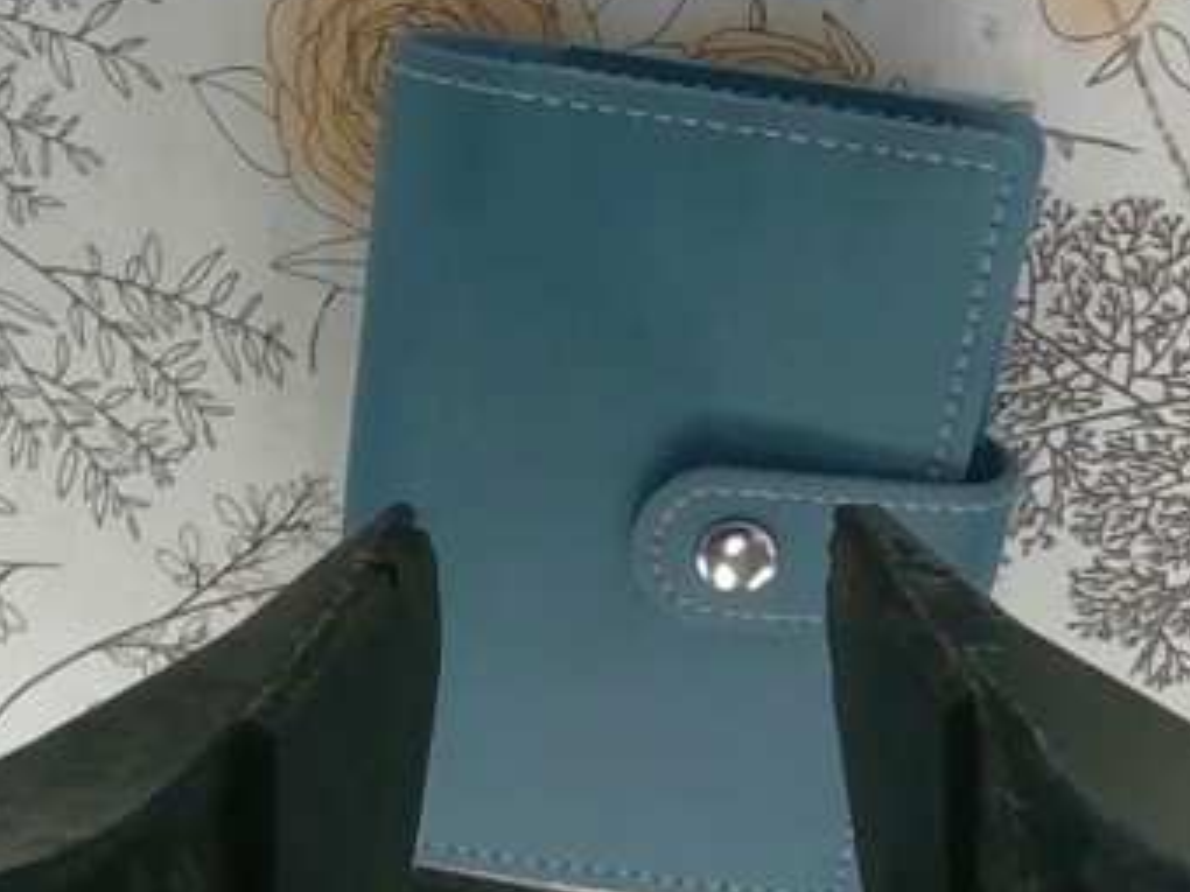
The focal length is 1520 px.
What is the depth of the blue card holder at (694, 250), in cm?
18.0
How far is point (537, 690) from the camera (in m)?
0.188
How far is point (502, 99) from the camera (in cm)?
16.7
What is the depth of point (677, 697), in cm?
18.8
